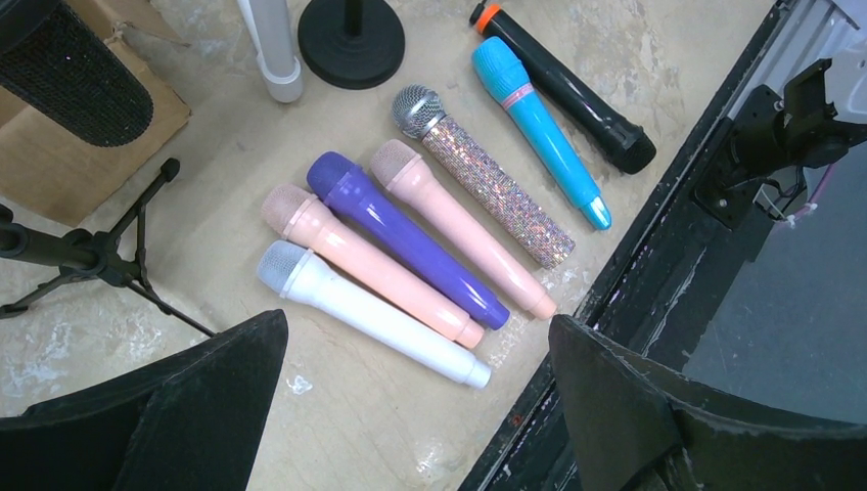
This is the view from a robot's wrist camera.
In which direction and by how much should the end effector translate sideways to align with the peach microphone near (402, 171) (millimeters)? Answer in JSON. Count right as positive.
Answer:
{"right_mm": -27}
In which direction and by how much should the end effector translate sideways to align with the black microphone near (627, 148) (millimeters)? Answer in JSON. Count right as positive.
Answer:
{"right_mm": 207}
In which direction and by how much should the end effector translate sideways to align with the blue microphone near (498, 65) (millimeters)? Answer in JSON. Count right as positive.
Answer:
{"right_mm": 68}
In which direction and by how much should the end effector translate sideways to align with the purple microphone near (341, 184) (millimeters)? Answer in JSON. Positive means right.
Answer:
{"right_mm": -80}
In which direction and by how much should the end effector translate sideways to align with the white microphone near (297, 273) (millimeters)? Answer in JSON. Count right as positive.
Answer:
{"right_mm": -114}
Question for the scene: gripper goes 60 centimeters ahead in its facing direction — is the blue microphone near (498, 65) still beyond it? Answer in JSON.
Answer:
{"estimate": false}
